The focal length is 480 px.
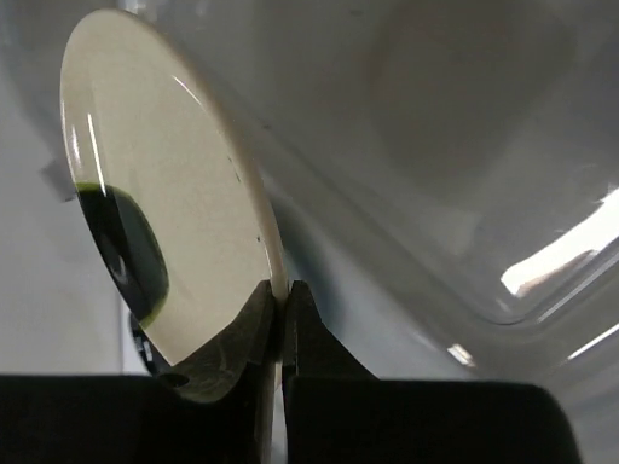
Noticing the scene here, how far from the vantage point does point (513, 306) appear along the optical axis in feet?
0.717

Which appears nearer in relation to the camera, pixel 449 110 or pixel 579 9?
pixel 579 9

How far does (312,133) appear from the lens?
27.0 cm

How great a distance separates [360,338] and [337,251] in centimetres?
6.2

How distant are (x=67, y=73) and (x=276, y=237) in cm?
12.3

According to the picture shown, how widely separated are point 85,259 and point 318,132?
38.3cm

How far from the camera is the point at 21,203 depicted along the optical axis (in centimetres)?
42.2

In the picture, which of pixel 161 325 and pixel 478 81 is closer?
pixel 478 81

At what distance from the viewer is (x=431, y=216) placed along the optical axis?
0.766 feet

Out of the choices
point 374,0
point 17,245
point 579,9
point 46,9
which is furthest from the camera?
point 17,245

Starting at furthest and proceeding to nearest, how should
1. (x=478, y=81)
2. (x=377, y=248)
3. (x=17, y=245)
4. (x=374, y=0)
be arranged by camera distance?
(x=17, y=245) > (x=377, y=248) > (x=374, y=0) > (x=478, y=81)

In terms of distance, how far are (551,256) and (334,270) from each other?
13.5 cm

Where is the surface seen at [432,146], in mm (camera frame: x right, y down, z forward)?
(56, -39, 218)

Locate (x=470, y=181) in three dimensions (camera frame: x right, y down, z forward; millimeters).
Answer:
(71, -22, 210)

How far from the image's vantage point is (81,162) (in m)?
0.223

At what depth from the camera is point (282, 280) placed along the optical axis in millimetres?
129

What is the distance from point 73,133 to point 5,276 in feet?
1.088

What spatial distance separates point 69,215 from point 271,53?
0.313m

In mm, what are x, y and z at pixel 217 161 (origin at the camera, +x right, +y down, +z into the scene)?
(-29, -22, 150)

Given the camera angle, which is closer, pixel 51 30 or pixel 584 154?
pixel 584 154

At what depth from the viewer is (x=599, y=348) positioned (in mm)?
198

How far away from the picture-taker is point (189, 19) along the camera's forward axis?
31.3 cm

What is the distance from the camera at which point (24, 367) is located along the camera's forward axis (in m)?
0.591
